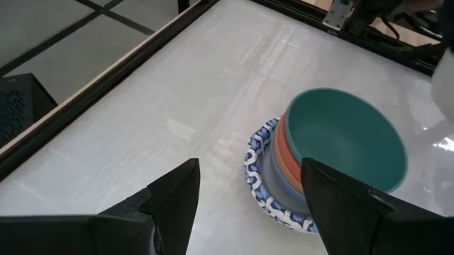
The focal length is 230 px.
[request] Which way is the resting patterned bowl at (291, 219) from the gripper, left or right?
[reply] right
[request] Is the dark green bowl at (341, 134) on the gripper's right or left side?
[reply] right
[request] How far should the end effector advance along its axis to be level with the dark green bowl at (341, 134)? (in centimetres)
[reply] 22.9 centimeters
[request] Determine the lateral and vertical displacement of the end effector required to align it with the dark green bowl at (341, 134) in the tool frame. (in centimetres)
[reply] 16.1 centimeters to the right, 7.0 centimeters down
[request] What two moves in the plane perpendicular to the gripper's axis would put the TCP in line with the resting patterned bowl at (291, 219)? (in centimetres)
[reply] 7.1 centimeters to the right, 15.8 centimeters down
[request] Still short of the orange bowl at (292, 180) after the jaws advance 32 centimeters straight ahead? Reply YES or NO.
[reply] NO
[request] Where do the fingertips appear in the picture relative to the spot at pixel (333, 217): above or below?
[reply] above
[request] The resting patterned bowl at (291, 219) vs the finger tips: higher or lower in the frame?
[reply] lower
